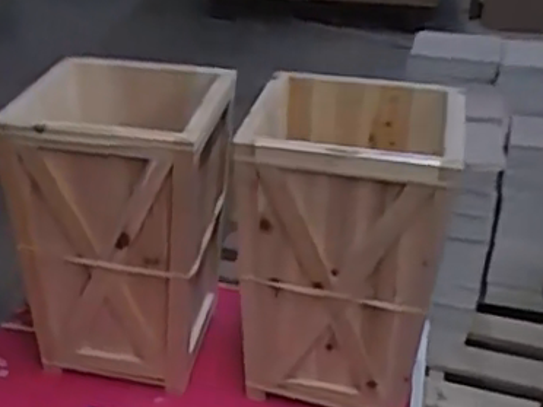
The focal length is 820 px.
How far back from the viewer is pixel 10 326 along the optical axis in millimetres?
1220

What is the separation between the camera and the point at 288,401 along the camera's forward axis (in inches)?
42.58

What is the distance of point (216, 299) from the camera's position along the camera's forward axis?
1.129m

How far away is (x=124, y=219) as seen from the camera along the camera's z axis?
96.3cm

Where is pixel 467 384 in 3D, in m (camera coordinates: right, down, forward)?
(0.395, 0.367, 1.691)

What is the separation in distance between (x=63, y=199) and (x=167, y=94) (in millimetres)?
217

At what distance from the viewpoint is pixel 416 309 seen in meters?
0.967

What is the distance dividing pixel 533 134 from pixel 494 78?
154mm

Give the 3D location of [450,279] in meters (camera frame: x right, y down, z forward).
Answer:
(0.366, 0.157, 1.724)

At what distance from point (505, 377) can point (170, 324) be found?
37.04 inches

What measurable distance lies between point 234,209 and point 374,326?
0.722ft

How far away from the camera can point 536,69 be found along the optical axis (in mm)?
1792

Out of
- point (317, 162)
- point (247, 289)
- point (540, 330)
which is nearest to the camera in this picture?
point (317, 162)

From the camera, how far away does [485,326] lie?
1.817m

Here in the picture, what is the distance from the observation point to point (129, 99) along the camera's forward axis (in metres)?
1.111

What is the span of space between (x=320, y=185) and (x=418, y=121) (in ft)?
0.817

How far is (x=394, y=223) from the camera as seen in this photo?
2.980 feet

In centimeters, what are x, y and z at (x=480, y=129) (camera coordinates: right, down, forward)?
(42.5, -15.1, 172.3)

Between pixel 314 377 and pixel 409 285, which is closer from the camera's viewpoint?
pixel 409 285

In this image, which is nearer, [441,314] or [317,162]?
[317,162]

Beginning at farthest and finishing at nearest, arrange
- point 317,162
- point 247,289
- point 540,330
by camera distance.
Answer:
1. point 540,330
2. point 247,289
3. point 317,162

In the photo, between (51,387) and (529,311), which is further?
(529,311)

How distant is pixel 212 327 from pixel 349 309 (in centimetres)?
21.8
